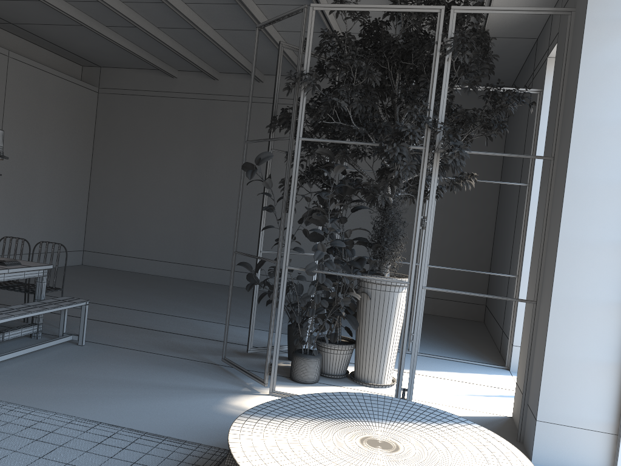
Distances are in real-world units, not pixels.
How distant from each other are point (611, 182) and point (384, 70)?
7.46ft

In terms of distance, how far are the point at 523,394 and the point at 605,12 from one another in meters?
2.88

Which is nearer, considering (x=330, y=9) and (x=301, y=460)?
(x=301, y=460)

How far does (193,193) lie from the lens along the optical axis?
11.2 m

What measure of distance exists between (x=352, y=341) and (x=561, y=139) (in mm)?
2813

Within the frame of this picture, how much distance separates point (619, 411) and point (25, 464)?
3.85 m

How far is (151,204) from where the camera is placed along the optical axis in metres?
11.4

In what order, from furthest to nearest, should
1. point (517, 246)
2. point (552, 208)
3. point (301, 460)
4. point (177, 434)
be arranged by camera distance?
point (517, 246), point (552, 208), point (177, 434), point (301, 460)

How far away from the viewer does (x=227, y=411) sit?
4.25 metres

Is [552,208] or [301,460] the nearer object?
[301,460]

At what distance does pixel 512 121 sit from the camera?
905cm

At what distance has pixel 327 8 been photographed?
4.58m

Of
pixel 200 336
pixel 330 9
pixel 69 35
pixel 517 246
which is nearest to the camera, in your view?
pixel 330 9

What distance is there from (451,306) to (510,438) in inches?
230

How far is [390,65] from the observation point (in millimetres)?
5109

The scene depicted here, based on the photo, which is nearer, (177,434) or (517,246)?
(177,434)

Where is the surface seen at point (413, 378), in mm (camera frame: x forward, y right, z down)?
(4442, 854, 1200)

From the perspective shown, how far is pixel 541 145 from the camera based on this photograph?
6381 mm

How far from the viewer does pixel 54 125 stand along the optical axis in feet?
34.4

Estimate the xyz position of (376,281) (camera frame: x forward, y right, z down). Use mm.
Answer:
(5182, 634, 470)

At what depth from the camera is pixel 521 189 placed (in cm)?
717

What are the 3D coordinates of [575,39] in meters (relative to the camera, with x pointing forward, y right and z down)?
(4.03, 1.98, -1.45)

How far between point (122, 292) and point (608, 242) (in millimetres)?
7391
